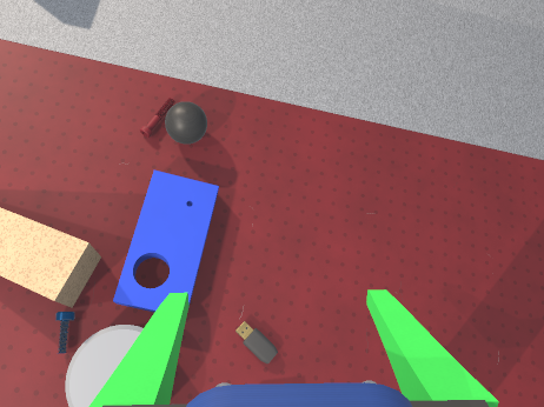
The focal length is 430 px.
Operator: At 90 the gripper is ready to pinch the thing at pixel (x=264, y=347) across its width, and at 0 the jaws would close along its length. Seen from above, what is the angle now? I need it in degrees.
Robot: 43 degrees
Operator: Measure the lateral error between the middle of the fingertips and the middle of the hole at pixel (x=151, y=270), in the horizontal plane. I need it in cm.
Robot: 8.5 cm
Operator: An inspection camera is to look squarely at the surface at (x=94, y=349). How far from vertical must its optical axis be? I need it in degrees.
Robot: 0 degrees
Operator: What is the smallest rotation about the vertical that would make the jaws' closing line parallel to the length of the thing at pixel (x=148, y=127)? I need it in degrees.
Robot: 58 degrees
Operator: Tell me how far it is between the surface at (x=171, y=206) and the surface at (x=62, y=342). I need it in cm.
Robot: 15.1 cm
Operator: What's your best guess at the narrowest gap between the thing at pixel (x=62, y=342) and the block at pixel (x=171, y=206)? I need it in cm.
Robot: 3.5 cm
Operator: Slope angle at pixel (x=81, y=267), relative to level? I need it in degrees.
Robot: 89 degrees
